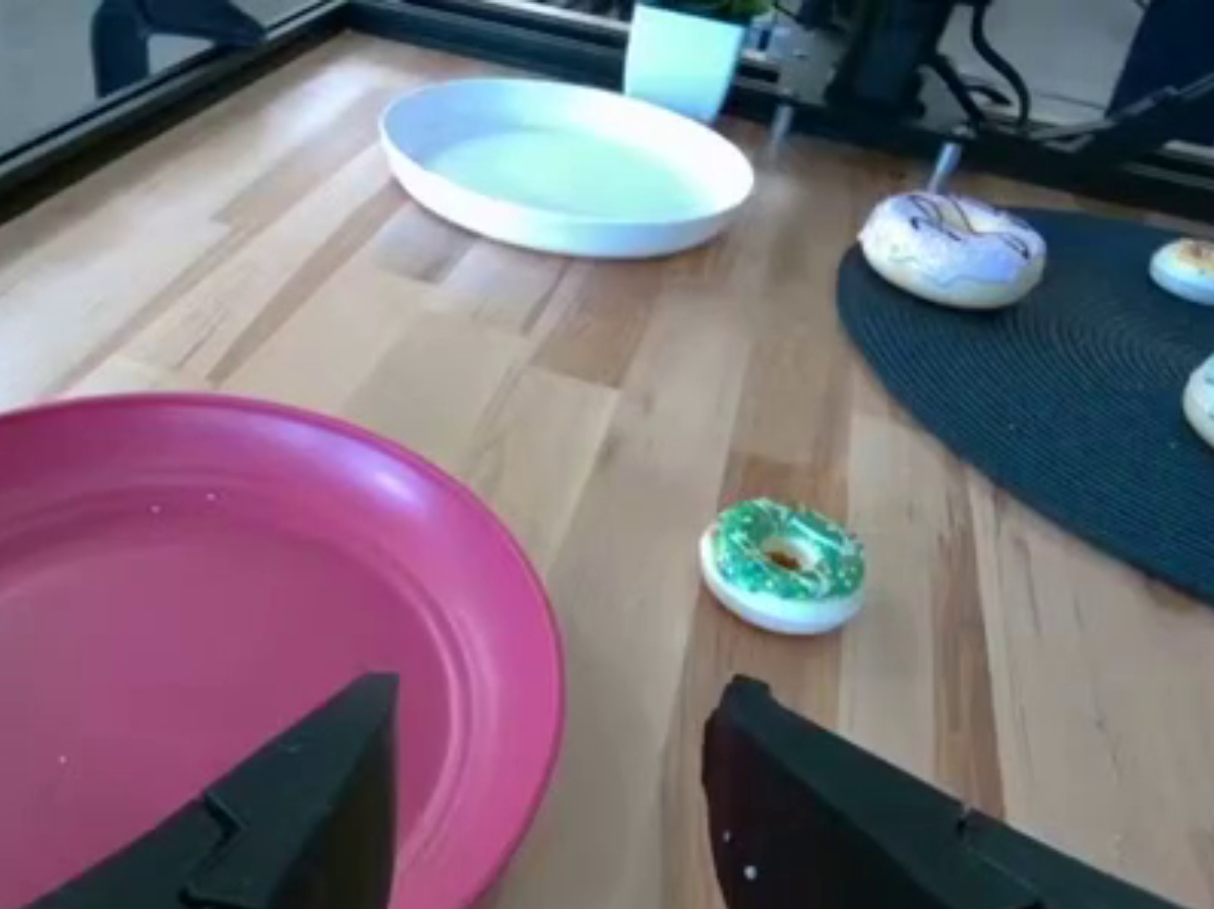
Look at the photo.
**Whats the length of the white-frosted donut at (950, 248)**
81 millimeters

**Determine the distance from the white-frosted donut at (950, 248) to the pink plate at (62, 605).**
407 millimeters

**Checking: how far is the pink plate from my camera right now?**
263 millimeters

